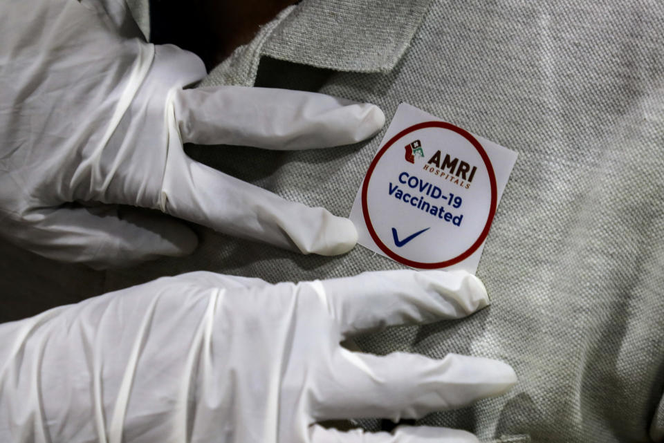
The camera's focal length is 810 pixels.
**Question:** For a two-finger grasp, how wide is the red circle border? Reply in plain English.
**Answer:** Roughly 4.9 centimetres.

**Question:** What's the depth of the red circle border in this frame? Reply in plain English.
**Answer:** Maybe 26.5 centimetres.

